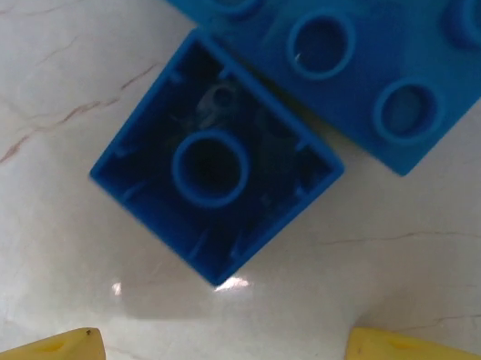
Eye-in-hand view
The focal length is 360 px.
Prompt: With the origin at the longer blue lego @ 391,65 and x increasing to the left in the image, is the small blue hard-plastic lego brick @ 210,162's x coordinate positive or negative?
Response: Positive

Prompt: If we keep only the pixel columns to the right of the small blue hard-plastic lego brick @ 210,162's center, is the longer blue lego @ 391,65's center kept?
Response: Yes

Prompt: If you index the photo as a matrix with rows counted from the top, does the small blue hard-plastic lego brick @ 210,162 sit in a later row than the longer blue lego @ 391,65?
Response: Yes

